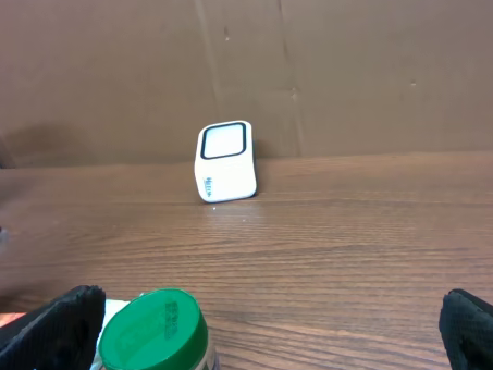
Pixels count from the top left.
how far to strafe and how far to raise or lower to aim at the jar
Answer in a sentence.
To aim the arm at the jar, jog it 7.5 cm to the left and 11.2 cm down.
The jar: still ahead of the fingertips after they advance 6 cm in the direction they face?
yes
